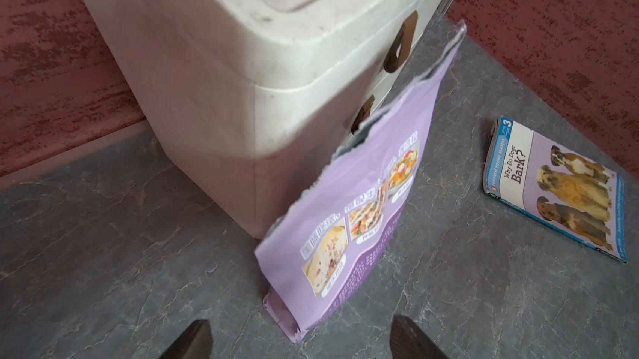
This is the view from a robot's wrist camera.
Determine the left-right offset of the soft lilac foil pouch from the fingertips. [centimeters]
1.3 cm to the right
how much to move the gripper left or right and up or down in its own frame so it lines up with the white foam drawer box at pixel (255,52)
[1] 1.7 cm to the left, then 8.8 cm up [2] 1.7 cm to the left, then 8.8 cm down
[1] 1.7 cm to the left, then 8.8 cm up
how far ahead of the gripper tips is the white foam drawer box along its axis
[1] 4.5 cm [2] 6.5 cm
[1] 4.5 cm
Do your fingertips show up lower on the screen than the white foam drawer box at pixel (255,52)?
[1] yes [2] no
[1] yes
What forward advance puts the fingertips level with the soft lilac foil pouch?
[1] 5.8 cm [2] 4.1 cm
[1] 5.8 cm
